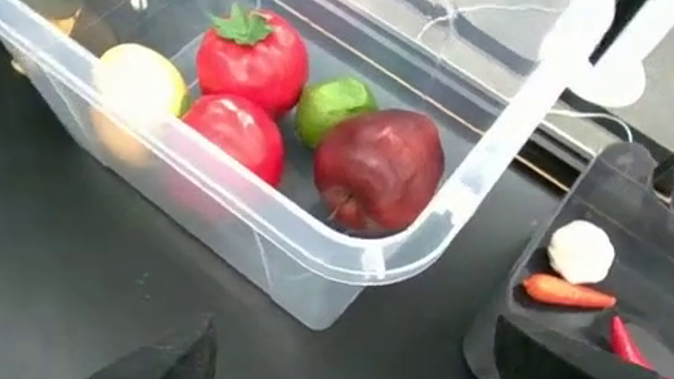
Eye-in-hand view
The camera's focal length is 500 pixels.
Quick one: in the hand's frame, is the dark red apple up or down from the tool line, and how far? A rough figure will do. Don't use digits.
Fourteen millimetres up
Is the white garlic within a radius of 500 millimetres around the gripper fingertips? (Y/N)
Y
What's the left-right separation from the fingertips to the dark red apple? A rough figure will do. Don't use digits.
Twenty millimetres to the right
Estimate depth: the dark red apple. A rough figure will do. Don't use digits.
Two hundred sixty-seven millimetres
